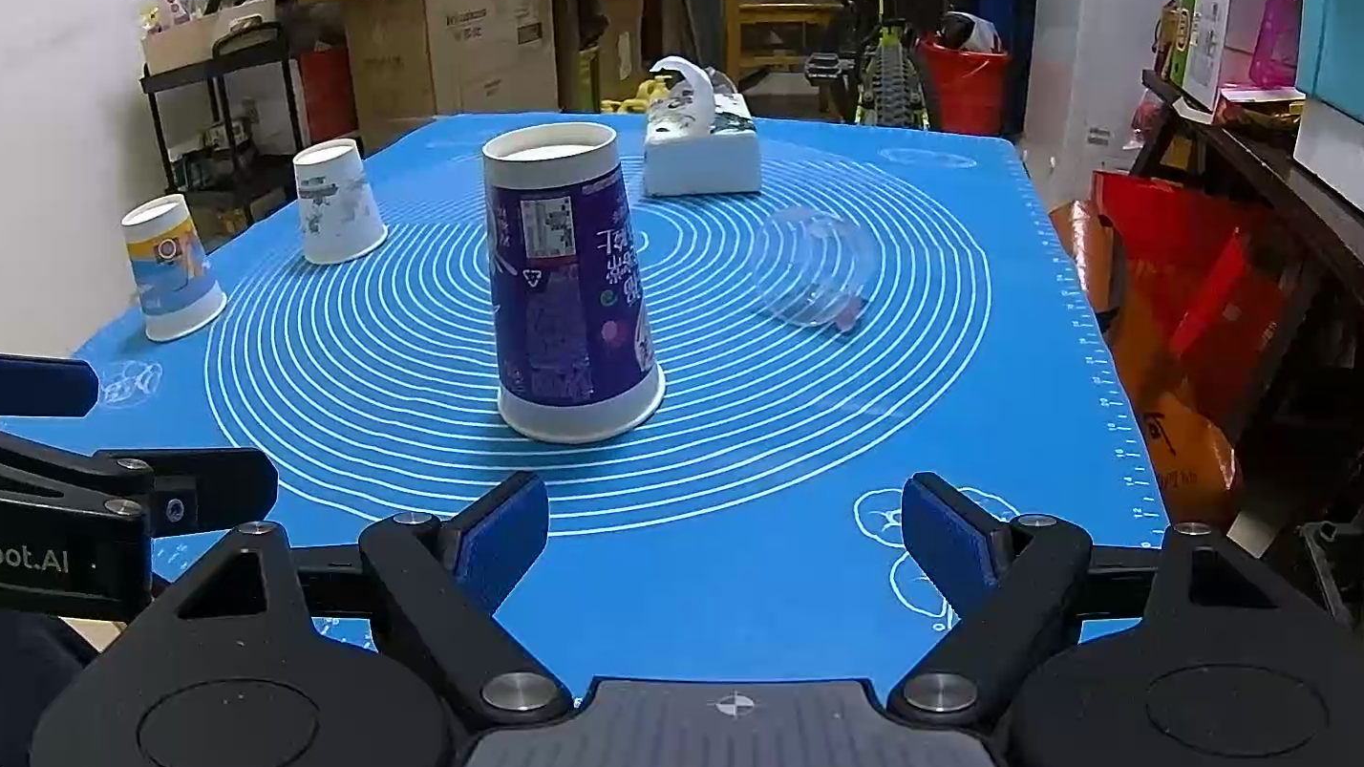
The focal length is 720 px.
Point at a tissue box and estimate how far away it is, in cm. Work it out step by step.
Position in the image: (681, 164)
Edge pixels: (645, 146), (758, 140)
Apparent size = sqrt((758 - 645)^2 + (146 - 140)^2) = 113 px
True size ≈ 8.7 cm
Distance = focal length * true size / apparent size = 720 * 8.7 / 113 = 55.4 cm
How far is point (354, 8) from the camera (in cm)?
112.1
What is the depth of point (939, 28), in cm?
217.8
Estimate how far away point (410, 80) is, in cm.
116.4
